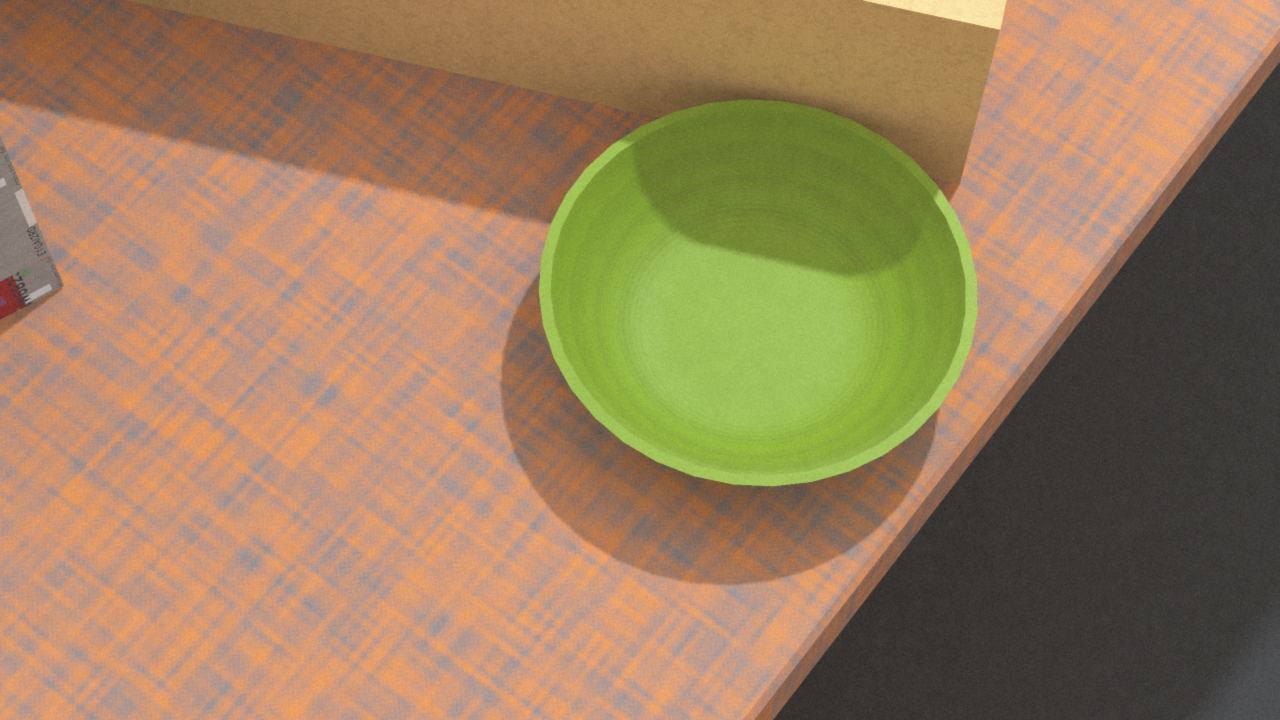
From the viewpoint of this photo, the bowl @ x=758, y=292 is sixty-four centimetres away.
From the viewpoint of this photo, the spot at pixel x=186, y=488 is sixty-two centimetres away.
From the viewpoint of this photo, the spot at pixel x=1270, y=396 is one hundred forty-eight centimetres away.
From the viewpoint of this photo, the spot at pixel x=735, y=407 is sixty-three centimetres away.
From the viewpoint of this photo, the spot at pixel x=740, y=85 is sixty-five centimetres away.
